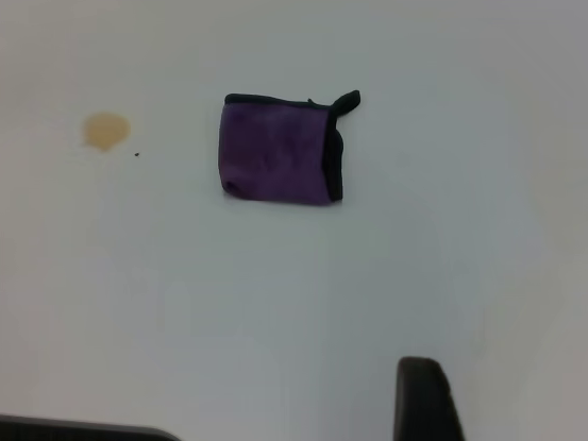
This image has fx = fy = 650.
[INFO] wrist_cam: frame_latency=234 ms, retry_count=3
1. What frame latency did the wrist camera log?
The logged frame latency was 234 ms.
2. Taking depth into account, what's the distance between the spot at (285, 170) and the folded purple microfibre rag located at (280, 151), in cm? Just the number.
2.0
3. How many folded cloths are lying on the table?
Just one.
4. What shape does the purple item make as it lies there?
It is roughly rectangular, with a small dark loop or tail sticking out at one corner.
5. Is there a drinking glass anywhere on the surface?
No, there isn't.
